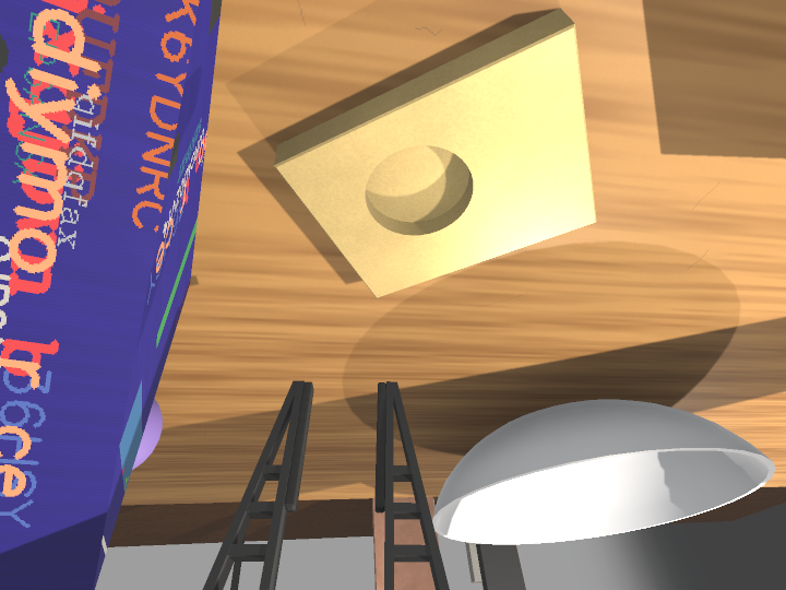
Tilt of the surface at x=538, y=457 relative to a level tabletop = 68°
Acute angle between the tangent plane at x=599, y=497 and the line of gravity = 42°
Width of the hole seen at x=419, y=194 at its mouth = 3.1 cm
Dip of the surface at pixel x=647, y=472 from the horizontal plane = 44°
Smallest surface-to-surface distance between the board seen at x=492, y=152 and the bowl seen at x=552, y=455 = 10.7 cm
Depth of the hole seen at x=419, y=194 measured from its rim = 0.6 cm
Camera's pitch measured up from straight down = 50°
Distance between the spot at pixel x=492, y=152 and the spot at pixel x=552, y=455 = 14.7 cm
